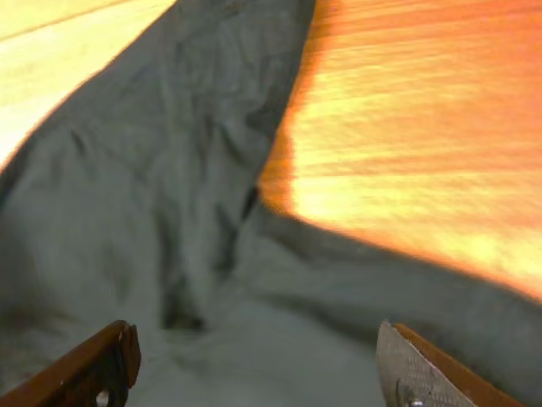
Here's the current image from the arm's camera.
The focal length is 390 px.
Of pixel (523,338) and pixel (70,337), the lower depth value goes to pixel (523,338).
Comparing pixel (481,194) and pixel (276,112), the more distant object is pixel (276,112).
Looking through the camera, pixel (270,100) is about 35 centimeters away.
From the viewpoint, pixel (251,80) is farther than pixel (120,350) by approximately 27 centimeters.
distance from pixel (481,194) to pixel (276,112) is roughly 18 centimeters
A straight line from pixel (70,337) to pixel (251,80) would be 30 centimeters long.
